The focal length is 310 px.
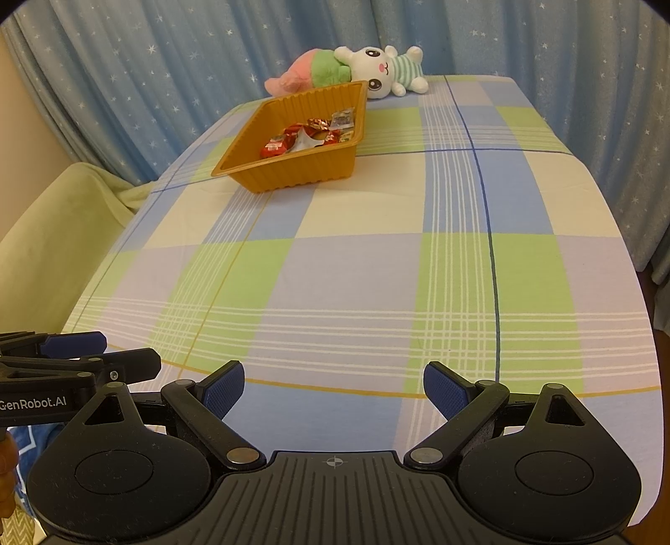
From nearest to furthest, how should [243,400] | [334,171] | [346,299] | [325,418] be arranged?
[325,418]
[243,400]
[346,299]
[334,171]

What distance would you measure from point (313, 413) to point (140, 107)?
131.9 centimetres

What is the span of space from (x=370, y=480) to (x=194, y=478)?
0.033m

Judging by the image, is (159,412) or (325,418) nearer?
(159,412)

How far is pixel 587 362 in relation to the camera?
18.8 centimetres

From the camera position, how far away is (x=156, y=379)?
291mm

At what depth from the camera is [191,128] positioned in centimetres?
95.6

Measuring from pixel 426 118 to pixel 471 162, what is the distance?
166mm

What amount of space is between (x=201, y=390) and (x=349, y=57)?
2.212ft

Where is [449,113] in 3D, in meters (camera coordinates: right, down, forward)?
(0.205, -0.315, 0.470)

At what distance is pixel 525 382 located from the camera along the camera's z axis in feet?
0.657

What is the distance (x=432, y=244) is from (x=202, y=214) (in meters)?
0.356

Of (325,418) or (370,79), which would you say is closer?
(325,418)

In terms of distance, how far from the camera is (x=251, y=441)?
0.231 metres

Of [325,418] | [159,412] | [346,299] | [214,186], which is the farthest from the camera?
[214,186]

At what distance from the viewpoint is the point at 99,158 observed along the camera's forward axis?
3.585 ft

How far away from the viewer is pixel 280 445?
8.83 inches

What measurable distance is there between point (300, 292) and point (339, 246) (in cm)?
6.8

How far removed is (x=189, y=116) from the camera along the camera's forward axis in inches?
36.13

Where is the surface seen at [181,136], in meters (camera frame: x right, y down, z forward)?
(-0.592, -0.593, 1.005)

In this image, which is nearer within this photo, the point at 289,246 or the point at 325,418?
the point at 325,418

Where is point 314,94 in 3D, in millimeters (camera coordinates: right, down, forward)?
(-37, -370, 510)

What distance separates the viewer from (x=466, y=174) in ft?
1.182
